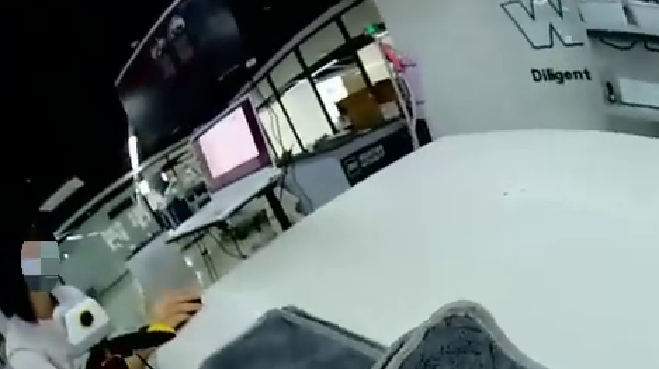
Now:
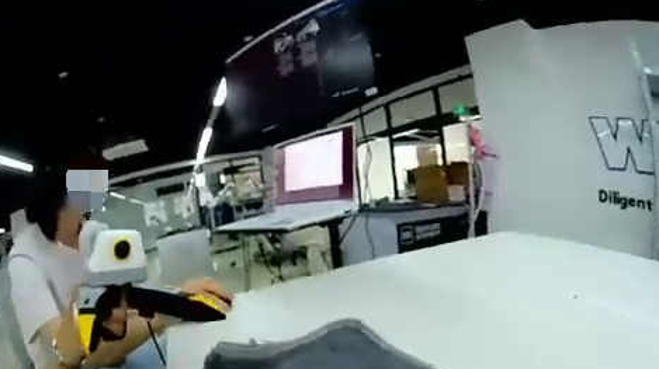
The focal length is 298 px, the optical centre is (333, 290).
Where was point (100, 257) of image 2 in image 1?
[74, 332]
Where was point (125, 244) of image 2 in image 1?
[87, 314]
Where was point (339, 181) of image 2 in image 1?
[255, 153]
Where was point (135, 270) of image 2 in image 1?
[103, 327]
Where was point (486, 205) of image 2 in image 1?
[421, 114]
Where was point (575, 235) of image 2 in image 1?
[519, 117]
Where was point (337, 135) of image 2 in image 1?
[238, 111]
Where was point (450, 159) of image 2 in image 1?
[373, 79]
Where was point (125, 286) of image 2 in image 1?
[103, 342]
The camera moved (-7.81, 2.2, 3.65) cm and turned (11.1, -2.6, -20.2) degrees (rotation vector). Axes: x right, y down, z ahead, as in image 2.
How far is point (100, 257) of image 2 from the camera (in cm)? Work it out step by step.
Same point in image 1: (74, 332)
Lens distortion: too large to triangulate
Depth by eye ≈ 25.8 cm
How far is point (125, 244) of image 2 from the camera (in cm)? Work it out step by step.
Same point in image 1: (87, 314)
Lens distortion: too large to triangulate
Depth by eye ≈ 28.0 cm
